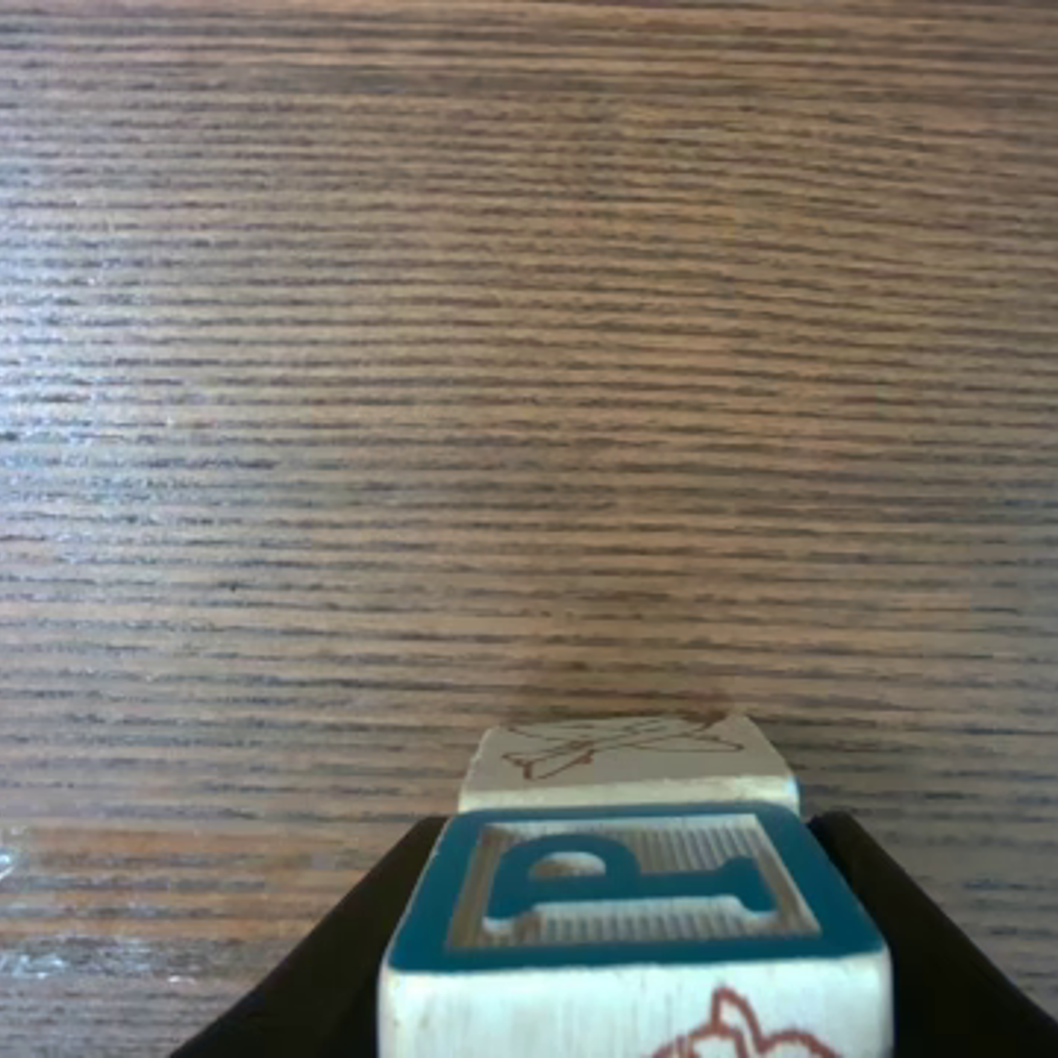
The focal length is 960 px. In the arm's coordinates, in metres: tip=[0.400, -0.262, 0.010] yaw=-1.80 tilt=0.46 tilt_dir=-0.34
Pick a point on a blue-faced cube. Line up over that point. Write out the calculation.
Blue-faced cube: pixel (618, 930)
Spot straight below the gripper: (626, 812)
Offset right in the image ~ -0.003 m
Offset up in the image ~ 0.009 m (measured parallel to the ground, though from here the point appears below the landing spot)
Image right, in the arm's axes = (cos(yaw), sin(yaw)) = (cos(-1.80), sin(-1.80)) = (-0.227, -0.974)
Image up, in the arm's axes = (-sin(yaw), cos(yaw)) = (0.974, -0.227)
Move = offset right * image right + offset up * image up = -0.003 * (-0.227, -0.974) + 0.009 * (0.974, -0.227) = (0.009, 0.001) m
Target = tip + move = (0.400, -0.262) + (0.009, 0.001) = (0.409, -0.261) m
Length of the move = sqrt(0.009**2 + 0.001**2) = 0.009 m
Lined up before the move (within 0.02 m)? 0.009 < 0.02, so yes
